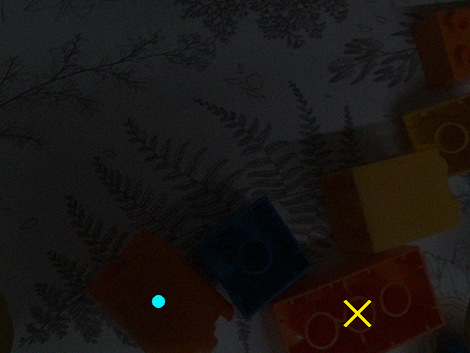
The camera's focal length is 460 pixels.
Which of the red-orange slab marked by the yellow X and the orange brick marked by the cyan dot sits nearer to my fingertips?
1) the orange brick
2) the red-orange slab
1
